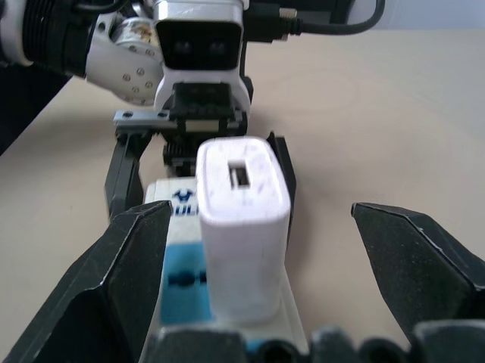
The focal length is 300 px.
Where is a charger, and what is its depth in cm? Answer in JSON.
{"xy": [242, 228], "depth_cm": 8.1}
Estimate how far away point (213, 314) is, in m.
0.102
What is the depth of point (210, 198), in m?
0.085
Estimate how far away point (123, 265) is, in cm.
6.3
